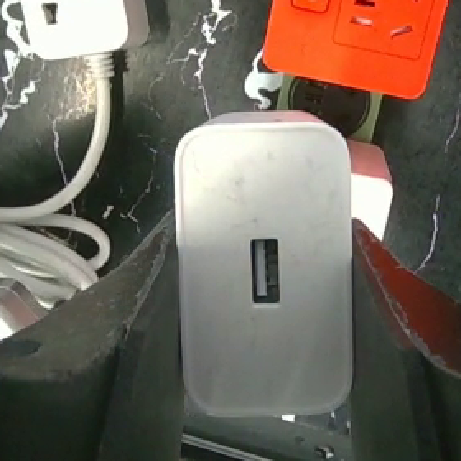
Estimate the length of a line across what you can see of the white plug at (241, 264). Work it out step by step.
True size ≈ 3.1 cm
Endpoints: (180, 266), (351, 261)
Apparent size = sqrt((351 - 180)^2 + (266 - 261)^2) = 171 px
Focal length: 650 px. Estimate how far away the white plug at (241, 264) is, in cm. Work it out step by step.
Distance = focal length * true size / apparent size = 650 * 3.1 / 171 = 11.8 cm
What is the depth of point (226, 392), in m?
0.117
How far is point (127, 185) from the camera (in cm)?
34.1
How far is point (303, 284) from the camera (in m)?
0.116
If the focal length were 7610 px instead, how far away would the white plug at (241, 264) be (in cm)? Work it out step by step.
Distance = focal length * true size / apparent size = 7610 * 3.1 / 171 = 138.0 cm
